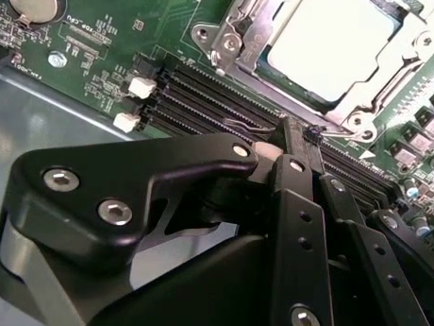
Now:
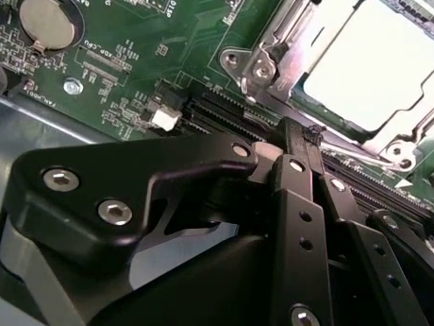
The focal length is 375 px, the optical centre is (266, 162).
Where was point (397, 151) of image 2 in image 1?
[358, 122]
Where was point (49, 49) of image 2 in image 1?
[34, 23]
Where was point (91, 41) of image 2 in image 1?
[74, 16]
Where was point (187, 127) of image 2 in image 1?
[162, 97]
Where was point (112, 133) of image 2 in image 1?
[94, 105]
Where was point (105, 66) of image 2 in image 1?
[86, 40]
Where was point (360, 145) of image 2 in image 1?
[323, 115]
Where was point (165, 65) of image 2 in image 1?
[142, 39]
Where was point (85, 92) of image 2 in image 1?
[68, 65]
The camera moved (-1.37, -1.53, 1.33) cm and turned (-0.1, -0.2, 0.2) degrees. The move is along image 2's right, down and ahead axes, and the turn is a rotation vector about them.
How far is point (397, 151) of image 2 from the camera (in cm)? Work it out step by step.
Same point in image 1: (358, 122)
Lens distortion: small
Corrected for the turn = (358, 122) rotated by (0.1, 0.2, -0.2) degrees = (359, 121)
Parallax in x = 359 - 397 = -38 px
Pixels from centre = 359 - 266 = 93 px
Depth = (focal length * move right - pixels from centre * move ahead) / parallax = (375 * (-1.37) - 93 * 1.33) / (-38) = (-513.75 - 123.69) / (-38) = -637.44 / (-38) = 16.8 cm
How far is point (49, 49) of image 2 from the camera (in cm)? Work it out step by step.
Same point in image 1: (34, 23)
Lens distortion: small
Corrected for the turn = (34, 23) rotated by (0.1, 0.2, -0.2) degrees = (35, 23)
Parallax in y = 23 - 49 = -26 px
Pixels from centre = 23 - 162 = -139 px
Depth = (focal length * move down - pixels from centre * move ahead) / parallax = (375 * (-1.53) - (-139) * 1.33) / (-26) = (-573.75 - (-184.87)) / (-26) = -388.88 / (-26) = 15.0 cm
